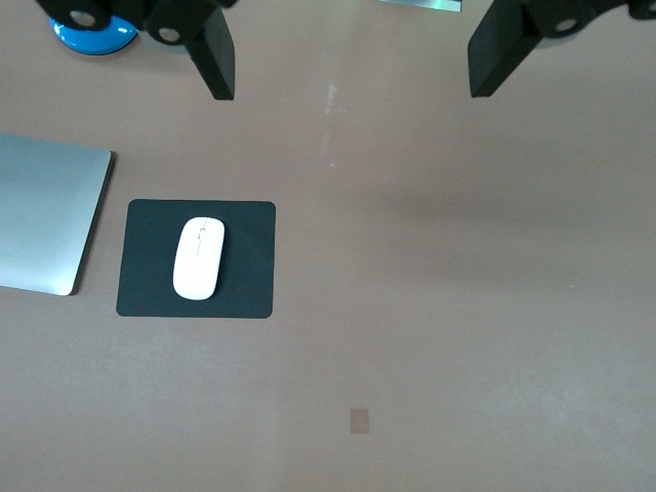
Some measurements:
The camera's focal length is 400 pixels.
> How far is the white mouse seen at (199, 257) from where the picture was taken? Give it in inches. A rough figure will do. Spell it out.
Twenty-one inches
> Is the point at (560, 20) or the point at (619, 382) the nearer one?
The point at (560, 20)
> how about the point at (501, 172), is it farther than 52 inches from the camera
No
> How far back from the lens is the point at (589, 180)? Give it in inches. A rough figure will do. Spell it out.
Twenty-three inches
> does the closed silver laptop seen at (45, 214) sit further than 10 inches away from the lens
Yes
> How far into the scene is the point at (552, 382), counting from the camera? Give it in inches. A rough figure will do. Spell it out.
Twenty-one inches
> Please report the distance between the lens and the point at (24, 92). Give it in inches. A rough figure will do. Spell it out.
Twenty-three inches
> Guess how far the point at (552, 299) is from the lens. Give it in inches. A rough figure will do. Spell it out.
Twenty-two inches
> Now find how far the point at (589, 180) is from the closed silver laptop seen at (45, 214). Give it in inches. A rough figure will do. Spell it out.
Thirty-one inches
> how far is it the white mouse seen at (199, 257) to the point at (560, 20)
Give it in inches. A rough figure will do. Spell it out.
Twenty inches
